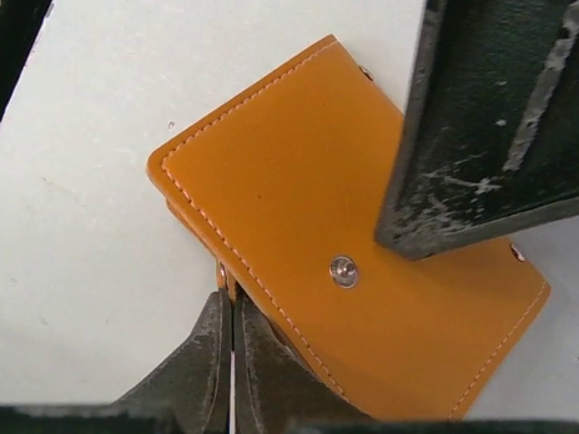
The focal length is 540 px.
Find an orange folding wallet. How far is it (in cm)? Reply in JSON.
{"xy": [271, 173], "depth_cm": 13.4}
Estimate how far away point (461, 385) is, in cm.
13.9
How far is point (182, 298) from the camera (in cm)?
17.9
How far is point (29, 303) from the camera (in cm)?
18.1
